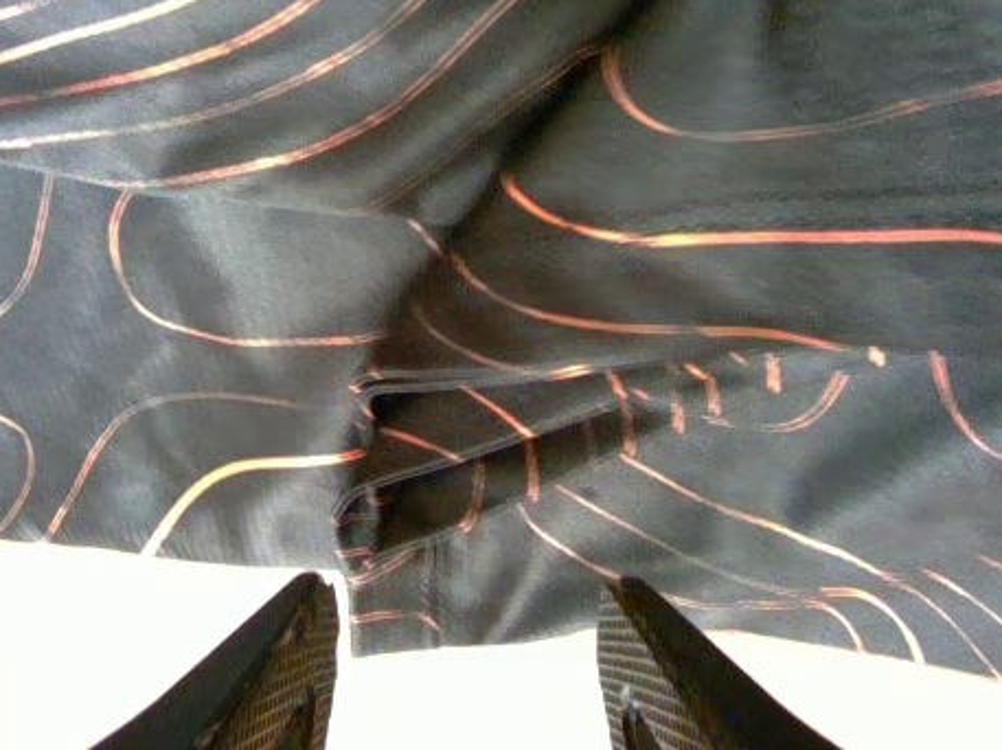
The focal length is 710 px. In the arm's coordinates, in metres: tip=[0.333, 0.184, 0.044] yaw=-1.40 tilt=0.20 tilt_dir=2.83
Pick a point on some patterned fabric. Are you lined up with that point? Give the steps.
Patterned fabric: pixel (511, 279)
Spot straight below the gripper: (489, 396)
Error right in the picture ≈ 0.003 m
Error up in the picture ≈ 0.025 m
Picture right, in the arm's axes = (cos(yaw), sin(yaw)) = (cos(-1.40), sin(-1.40)) = (0.170, -0.985)
Picture up, in the arm's axes = (-sin(yaw), cos(yaw)) = (0.985, 0.170)
Move = error right × picture right + error up × picture up = 0.003 × (0.170, -0.985) + 0.025 × (0.985, 0.170) = (0.025, 0.001) m
Goal = tip + move = (0.333, 0.184) + (0.025, 0.001) = (0.358, 0.185) m
Distance to move = √(0.025² + 0.001²) = 0.025 m
Lined up (within 0.02 m)? 0.025 ≥ 0.02, so no
